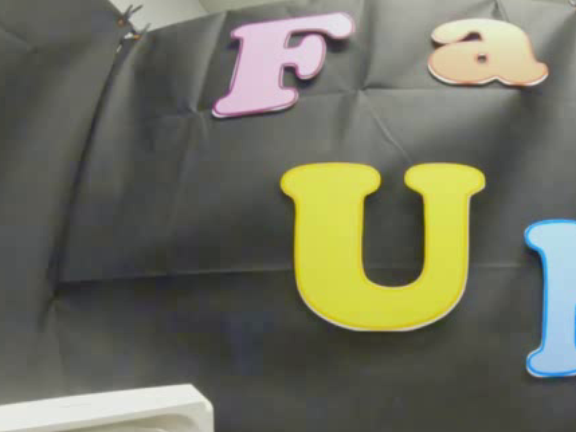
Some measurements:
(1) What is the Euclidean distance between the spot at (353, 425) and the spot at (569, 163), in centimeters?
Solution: 70.0
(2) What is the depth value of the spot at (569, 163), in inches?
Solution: 27.2
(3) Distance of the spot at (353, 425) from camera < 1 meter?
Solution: Yes.
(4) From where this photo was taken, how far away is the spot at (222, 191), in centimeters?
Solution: 83.8
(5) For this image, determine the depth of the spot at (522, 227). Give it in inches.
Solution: 27.0
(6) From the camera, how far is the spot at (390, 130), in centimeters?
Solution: 79.7
